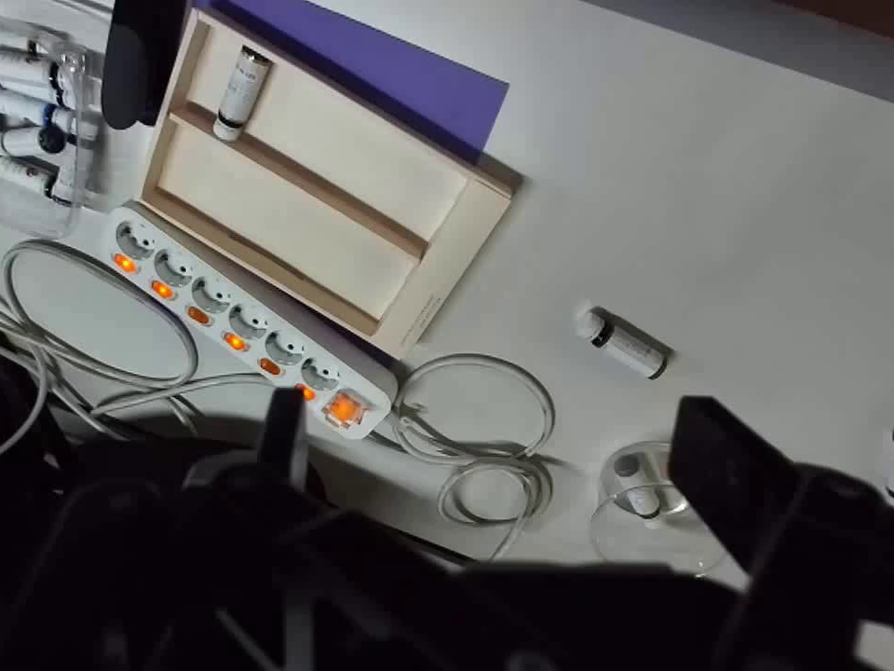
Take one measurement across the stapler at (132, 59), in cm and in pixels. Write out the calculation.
Actual span ~ 5.2 cm
Opposite edges: (105, 53), (172, 69)
Span in the image = sqrt((172 - 105)**2 + (69 - 53)**2) = 69 px
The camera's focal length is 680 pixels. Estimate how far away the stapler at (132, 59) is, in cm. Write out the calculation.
Depth = focal length * actual span / span in the image = 680 * 5.2 / 69 = 51.2 cm
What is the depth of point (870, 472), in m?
0.611
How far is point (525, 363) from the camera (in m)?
0.638
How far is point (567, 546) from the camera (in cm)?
73.9
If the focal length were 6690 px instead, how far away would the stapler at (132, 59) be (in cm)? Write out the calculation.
Depth = focal length * actual span / span in the image = 6690 * 5.2 / 69 = 504.2 cm
